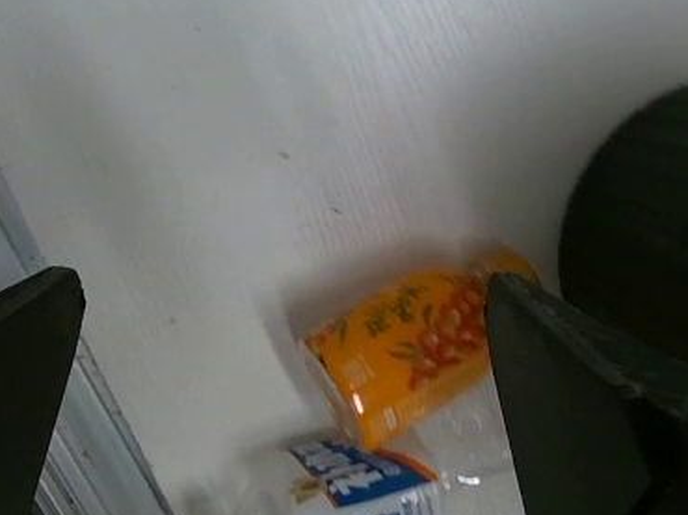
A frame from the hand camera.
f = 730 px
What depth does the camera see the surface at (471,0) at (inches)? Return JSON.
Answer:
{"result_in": 14.1}
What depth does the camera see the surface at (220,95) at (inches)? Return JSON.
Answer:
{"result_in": 14.0}
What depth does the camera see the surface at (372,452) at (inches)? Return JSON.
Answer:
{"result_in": 14.9}
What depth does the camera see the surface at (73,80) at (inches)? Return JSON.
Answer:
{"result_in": 13.5}
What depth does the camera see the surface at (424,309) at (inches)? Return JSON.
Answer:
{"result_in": 13.5}
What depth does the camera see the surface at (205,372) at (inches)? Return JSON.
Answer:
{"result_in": 15.5}
